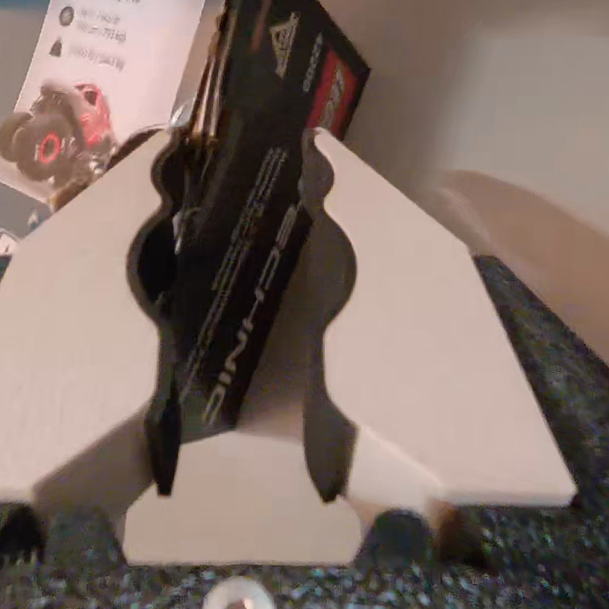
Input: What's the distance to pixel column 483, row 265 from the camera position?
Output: Judging by eye, pixel column 483, row 265 is 9.8 centimeters from the camera.
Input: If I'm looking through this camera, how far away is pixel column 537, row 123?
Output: Judging by eye, pixel column 537, row 123 is 18.9 centimeters from the camera.
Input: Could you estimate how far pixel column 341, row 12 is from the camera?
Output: Along the camera's viewing axis, pixel column 341, row 12 is 21.4 centimeters out.
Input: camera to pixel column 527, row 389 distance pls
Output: Along the camera's viewing axis, pixel column 527, row 389 is 8.0 centimeters out.
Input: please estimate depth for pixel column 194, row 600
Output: Pixel column 194, row 600 has a depth from the camera of 5.6 centimeters.
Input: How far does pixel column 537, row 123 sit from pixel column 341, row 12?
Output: In the real scene, pixel column 341, row 12 and pixel column 537, row 123 are separated by 8.2 centimeters, point to point.
